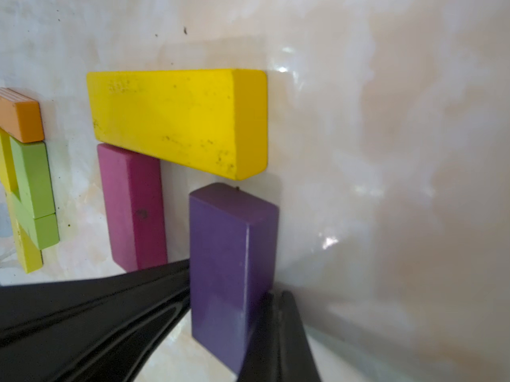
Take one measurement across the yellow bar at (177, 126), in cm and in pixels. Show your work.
True size ≈ 2.8 cm
Opposite edges: (177, 71), (177, 162)
Size in the image = 162 − 71 = 91 px
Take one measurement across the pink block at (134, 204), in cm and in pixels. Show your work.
True size ≈ 2.9 cm
Opposite edges: (105, 209), (162, 201)
Size in the image = √((162 − 105)² + (209 − 201)²) = 58 px
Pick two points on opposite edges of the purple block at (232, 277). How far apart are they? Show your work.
True size ≈ 2.9 cm
Opposite edges: (190, 276), (272, 279)
Size in the image = √((272 − 190)² + (279 − 276)²) = 82 px
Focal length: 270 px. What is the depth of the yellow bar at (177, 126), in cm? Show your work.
Distance = focal length × true size / size in the image = 270 × 2.8 / 91 = 8.3 cm
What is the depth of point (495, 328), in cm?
6.4
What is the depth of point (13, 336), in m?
0.074
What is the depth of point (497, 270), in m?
0.061
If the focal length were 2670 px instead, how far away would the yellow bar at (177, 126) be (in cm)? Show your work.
Distance = focal length × true size / size in the image = 2670 × 2.8 / 91 = 82.2 cm
